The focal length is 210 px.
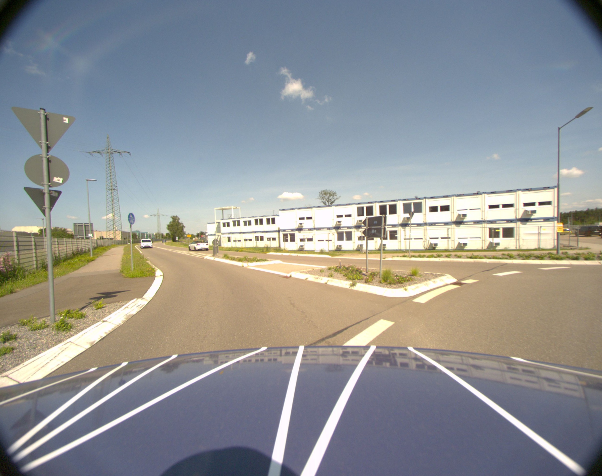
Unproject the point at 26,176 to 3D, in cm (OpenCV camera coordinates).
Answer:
(-489, -112, 375)

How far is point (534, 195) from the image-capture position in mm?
18813

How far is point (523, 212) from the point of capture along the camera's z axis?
19111 millimetres

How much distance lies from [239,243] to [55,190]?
119 ft

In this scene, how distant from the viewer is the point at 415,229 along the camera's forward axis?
885 inches

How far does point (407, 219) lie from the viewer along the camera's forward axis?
879 inches

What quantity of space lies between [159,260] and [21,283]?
28.1 ft

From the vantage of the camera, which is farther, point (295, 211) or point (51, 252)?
point (295, 211)

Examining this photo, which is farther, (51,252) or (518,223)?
(518,223)

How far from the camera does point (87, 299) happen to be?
6180 mm

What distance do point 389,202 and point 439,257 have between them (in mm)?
11043

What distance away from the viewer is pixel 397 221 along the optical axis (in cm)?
2313

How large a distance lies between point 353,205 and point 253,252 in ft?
41.8

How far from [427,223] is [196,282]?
72.9 feet

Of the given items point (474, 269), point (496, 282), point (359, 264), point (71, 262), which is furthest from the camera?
point (71, 262)

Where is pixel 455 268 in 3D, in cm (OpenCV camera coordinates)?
(727, 133, 1003)

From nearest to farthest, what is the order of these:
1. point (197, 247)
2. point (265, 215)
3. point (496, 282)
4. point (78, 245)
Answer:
1. point (496, 282)
2. point (78, 245)
3. point (197, 247)
4. point (265, 215)

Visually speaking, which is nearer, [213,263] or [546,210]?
[213,263]

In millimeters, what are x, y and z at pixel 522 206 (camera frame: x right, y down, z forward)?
(19996, -3034, 19154)

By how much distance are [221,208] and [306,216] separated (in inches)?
1079

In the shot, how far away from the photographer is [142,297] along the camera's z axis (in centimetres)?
638

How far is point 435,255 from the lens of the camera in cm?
1554

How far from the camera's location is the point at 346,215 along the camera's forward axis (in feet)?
100
